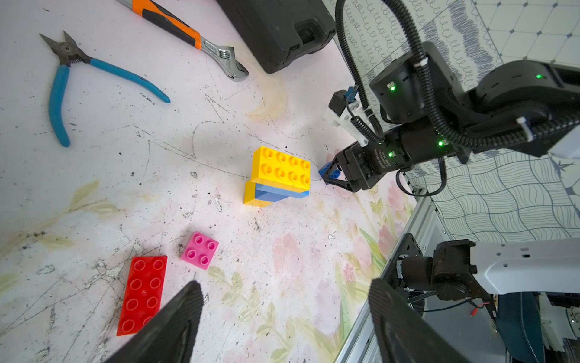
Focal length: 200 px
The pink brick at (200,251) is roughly 3.2 centimetres across.
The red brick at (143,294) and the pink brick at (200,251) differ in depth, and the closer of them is the red brick.
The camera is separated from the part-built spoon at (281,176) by 20.8 centimetres.
